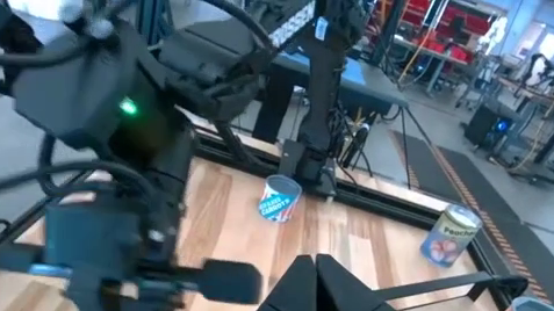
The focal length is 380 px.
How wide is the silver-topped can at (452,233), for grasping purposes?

I'd estimate 6.6 centimetres.

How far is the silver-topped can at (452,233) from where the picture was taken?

Approximately 68.3 centimetres.

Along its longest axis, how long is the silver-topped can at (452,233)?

Looks like 11.7 centimetres.

